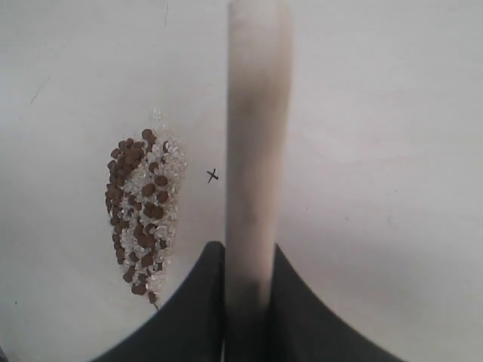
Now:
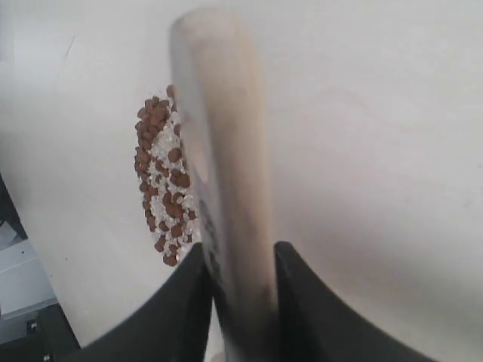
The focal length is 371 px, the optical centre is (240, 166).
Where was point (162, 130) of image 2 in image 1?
[137, 167]
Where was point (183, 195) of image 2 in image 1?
[156, 226]
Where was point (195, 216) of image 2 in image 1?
[165, 245]
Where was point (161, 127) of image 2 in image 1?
[135, 165]
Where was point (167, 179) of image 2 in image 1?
[139, 212]
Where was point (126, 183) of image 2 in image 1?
[93, 219]
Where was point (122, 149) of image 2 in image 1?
[91, 187]
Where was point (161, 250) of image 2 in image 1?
[130, 280]
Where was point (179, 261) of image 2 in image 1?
[148, 289]
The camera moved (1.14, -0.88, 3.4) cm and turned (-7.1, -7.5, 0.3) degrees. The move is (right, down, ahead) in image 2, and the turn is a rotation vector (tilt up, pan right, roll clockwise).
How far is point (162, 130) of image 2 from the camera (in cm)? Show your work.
In image 1: (137, 167)
Lens distortion: small
Without the rotation = (137, 167) rotated by (7.1, 7.5, -0.3) degrees = (187, 122)
Disparity in x = 187 − 162 = 25 px
Pixels from centre = 187 − 240 = -53 px
Depth = (focal length × move right − pixels from centre × move ahead) / disparity = (371 × 1.14 − (-53) × 3.4) / 25 = (422.94 − (-180.2)) / 25 = 603.14 / 25 = 24.1 cm
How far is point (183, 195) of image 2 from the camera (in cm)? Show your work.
In image 1: (156, 226)
Lens distortion: small
Without the rotation = (156, 226) rotated by (7.1, 7.5, -0.3) degrees = (207, 179)
Disparity in x = 207 − 183 = 24 px
Pixels from centre = 207 − 240 = -33 px
Depth = (focal length × move right − pixels from centre × move ahead) / disparity = (371 × 1.14 − (-33) × 3.4) / 24 = (422.94 − (-112.2)) / 24 = 535.14 / 24 = 22.3 cm
